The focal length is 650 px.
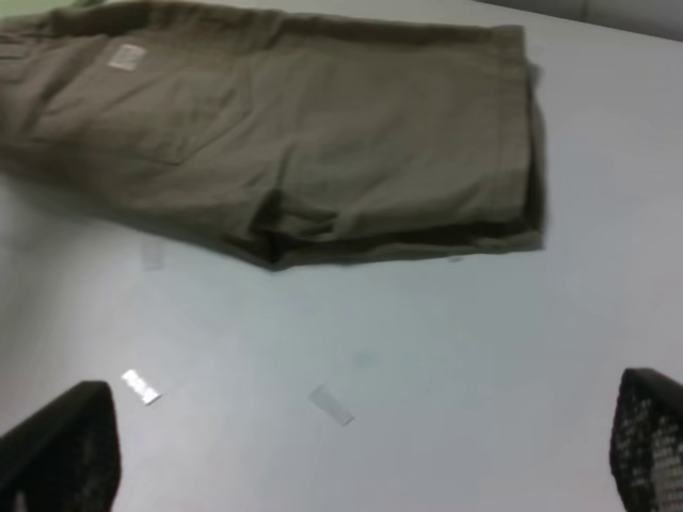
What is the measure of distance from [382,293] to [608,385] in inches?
6.08

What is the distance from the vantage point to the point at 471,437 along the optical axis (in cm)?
38.7

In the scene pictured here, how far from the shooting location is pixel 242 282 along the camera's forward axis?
1.535ft

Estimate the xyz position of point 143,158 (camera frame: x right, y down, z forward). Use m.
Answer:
(-0.161, -0.079, 0.526)

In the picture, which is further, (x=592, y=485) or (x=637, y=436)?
(x=592, y=485)

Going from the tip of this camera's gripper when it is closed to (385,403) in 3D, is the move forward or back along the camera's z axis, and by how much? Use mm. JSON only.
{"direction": "forward", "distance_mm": 283}

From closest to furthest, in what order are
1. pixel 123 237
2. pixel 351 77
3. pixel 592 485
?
pixel 592 485
pixel 123 237
pixel 351 77

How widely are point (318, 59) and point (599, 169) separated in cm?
26.6

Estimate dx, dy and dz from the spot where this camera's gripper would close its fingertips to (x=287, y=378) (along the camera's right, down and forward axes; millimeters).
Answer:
(-39, 48, 298)

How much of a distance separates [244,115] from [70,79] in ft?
0.551

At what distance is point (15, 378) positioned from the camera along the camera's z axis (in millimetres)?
431

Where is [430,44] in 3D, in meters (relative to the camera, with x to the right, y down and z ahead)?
(0.079, -0.193, 0.593)

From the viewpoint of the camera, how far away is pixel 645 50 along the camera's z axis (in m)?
0.602

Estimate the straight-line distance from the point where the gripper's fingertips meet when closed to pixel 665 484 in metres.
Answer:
0.052

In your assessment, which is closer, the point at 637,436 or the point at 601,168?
the point at 637,436

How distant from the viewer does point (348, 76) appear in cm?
58.7

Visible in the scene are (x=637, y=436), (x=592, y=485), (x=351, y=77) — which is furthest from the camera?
(x=351, y=77)

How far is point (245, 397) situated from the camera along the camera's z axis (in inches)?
16.23

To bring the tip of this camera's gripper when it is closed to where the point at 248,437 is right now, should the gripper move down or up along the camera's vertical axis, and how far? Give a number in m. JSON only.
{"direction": "down", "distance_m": 0.080}

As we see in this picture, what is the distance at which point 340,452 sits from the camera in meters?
0.386

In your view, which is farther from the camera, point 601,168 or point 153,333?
point 601,168

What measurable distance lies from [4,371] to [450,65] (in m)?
0.428

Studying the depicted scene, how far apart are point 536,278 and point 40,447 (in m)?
0.398

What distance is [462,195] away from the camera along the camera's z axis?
45.9 centimetres

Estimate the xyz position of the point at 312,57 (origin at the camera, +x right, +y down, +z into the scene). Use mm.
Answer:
(-29, -185, 604)

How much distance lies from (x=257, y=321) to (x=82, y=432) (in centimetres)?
33.3

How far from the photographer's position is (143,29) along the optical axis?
0.645m
